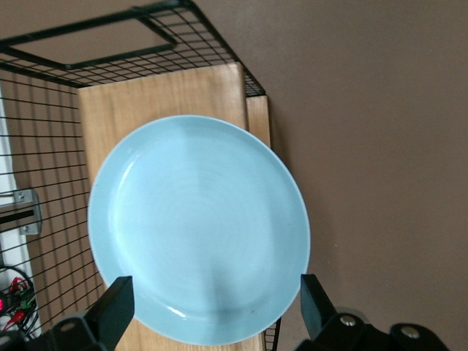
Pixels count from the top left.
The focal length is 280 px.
- the pale blue plate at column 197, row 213 L/R of the fingertips: Left
- remaining fingertip advance to the pale blue plate: 6.5 cm
- the pale blue plate vertical misalignment, end effector frame: Up 2.3 cm
